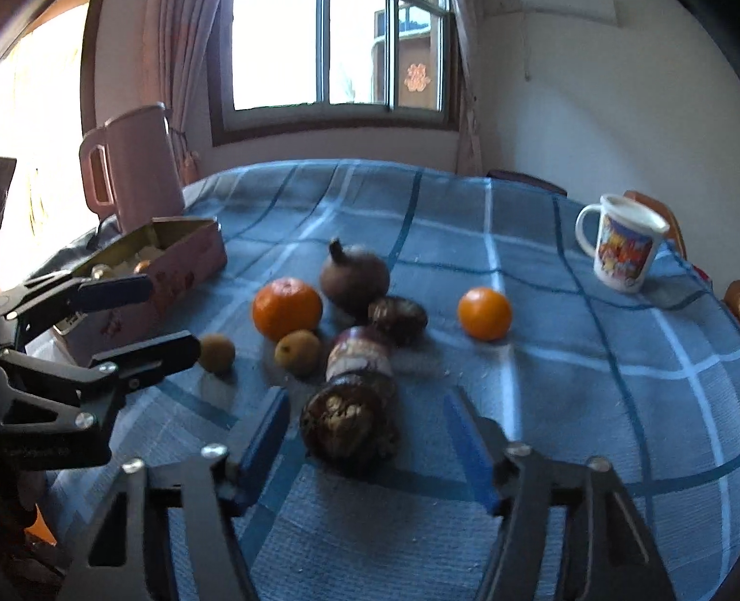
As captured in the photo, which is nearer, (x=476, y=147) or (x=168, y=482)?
(x=168, y=482)

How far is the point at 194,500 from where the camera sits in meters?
0.047

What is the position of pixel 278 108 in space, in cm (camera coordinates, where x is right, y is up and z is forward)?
(-43.3, 93.3, 115.7)

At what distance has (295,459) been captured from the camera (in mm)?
124

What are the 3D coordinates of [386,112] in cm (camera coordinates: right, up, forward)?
(10.9, 122.4, 163.6)

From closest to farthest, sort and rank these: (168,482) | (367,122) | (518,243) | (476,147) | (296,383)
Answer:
1. (168,482)
2. (296,383)
3. (518,243)
4. (367,122)
5. (476,147)

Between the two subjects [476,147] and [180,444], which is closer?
[180,444]

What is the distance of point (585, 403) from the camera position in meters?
0.142

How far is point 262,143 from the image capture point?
114.8 cm

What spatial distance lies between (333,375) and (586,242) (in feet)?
1.224

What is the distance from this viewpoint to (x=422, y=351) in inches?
7.28

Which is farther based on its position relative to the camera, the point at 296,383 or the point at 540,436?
the point at 296,383

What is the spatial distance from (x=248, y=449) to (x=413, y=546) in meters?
0.081

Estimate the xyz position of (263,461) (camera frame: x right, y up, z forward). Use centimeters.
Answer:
(-3.2, -4.8, 7.5)

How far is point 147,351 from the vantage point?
3.72 inches

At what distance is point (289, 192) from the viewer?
0.426m

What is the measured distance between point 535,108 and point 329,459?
2672 mm

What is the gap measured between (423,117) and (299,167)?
1.846 m

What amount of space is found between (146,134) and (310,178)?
0.306 meters

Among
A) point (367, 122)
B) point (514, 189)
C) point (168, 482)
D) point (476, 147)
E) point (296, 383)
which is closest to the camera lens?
point (168, 482)

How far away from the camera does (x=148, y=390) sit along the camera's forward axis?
0.144 metres

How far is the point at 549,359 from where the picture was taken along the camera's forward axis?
175 mm

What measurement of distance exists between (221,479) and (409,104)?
2.297m
